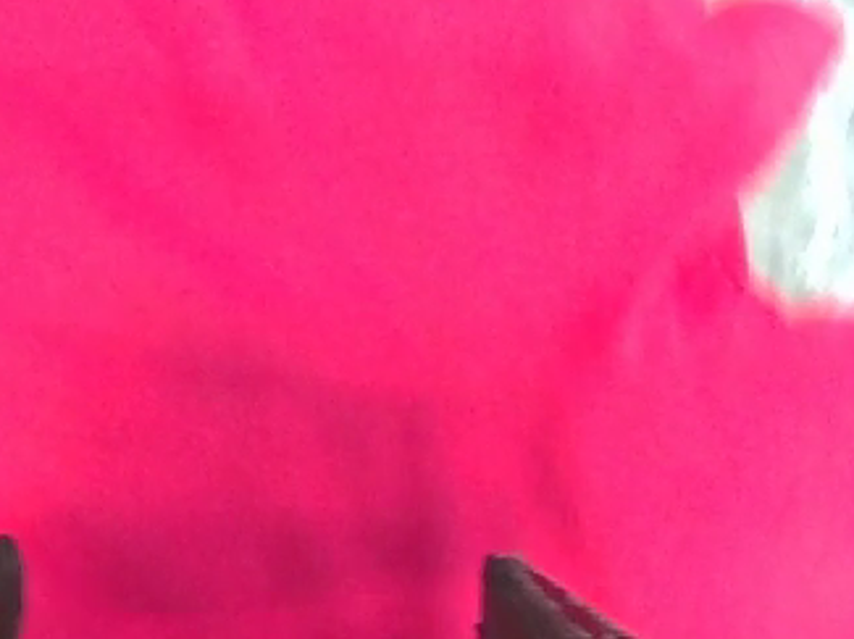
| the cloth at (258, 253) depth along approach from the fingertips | 8.1 centimetres |
